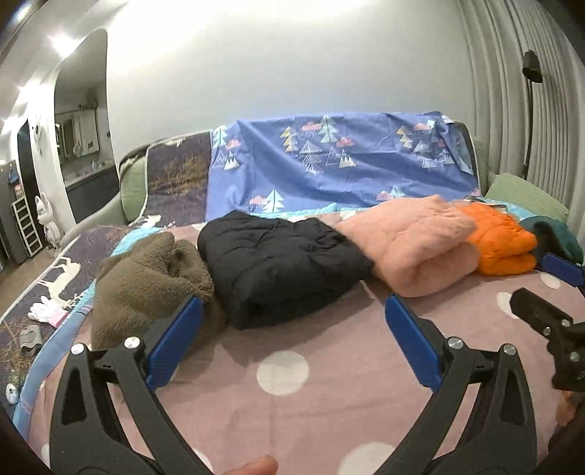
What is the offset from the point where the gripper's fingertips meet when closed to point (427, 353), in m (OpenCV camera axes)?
(0.053, 0.012, -0.064)

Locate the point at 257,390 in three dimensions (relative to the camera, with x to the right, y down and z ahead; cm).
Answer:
(-4.4, 19.5, 22.4)

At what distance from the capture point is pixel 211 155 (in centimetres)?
105.6

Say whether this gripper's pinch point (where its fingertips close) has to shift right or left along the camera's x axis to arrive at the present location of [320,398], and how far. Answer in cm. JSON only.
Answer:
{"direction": "right", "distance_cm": 3.3}

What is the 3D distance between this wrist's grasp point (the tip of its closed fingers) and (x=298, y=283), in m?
0.166

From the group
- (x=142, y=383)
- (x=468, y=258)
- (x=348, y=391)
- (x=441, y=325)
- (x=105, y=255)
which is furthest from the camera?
(x=105, y=255)

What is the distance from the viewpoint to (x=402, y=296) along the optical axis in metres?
0.334

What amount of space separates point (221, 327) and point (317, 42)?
1.420 meters

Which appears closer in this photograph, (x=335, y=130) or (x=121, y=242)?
(x=121, y=242)

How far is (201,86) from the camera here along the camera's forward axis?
41.70 inches

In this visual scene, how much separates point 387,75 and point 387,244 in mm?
1223

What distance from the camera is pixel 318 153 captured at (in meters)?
1.015

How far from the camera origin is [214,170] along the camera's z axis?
1.032 metres

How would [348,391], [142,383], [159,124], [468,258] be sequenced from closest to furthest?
1. [142,383]
2. [348,391]
3. [468,258]
4. [159,124]

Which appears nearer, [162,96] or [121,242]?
[121,242]

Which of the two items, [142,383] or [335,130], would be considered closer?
[142,383]

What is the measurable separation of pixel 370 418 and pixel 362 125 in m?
1.135

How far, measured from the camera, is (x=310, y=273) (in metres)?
0.301

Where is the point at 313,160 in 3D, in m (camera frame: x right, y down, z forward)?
(0.097, -0.340, 1.017)

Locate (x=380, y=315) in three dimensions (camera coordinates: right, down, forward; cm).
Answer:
(13.6, 12.8, 31.5)

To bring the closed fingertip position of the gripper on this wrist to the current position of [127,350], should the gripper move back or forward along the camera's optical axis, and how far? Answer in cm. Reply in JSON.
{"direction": "back", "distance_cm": 7.2}

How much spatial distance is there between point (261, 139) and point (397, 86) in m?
0.879

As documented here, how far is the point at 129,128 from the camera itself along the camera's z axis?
3.830 ft

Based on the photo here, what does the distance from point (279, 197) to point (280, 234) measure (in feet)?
2.065

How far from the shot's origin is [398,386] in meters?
0.203

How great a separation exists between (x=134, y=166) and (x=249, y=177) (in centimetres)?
79.9

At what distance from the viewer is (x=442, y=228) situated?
0.319m
